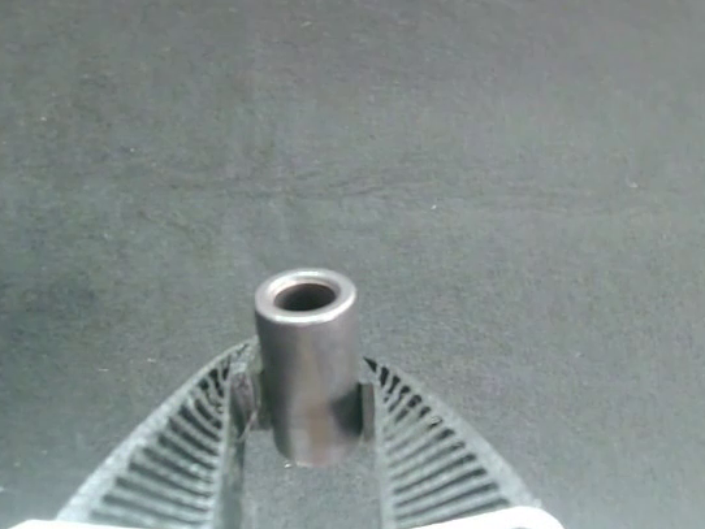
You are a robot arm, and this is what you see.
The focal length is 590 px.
(1) Seen from the camera, which is farther off, the spot at pixel (x=164, y=117) or the dark metal sleeve @ (x=306, y=350)?
Solution: The spot at pixel (x=164, y=117)
(2) Is the spot at pixel (x=16, y=291) at a shallower depth than the spot at pixel (x=232, y=108)? (Y/N)
Solution: Y
(3) distance from camera to the spot at pixel (x=107, y=187)?
Solution: 21.8 cm
(4) How far from the camera would you say the spot at pixel (x=245, y=38) is?
Solution: 26.7 cm
(5) please estimate depth for the spot at pixel (x=372, y=8)
Solution: 30.7 cm
